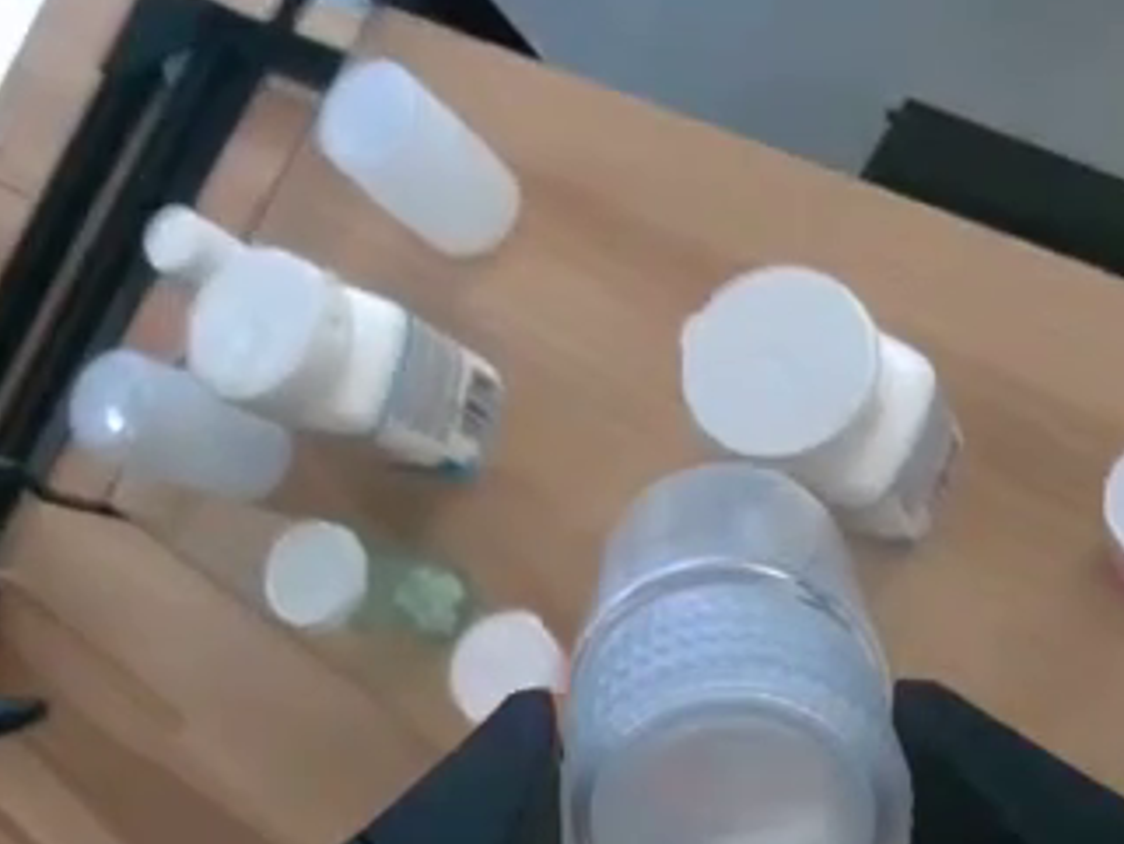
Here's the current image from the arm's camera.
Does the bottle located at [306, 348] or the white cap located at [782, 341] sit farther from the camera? bottle
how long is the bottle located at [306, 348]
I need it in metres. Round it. 0.09
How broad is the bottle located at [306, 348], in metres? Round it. 0.04
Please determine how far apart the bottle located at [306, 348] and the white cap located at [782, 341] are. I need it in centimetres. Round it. 12
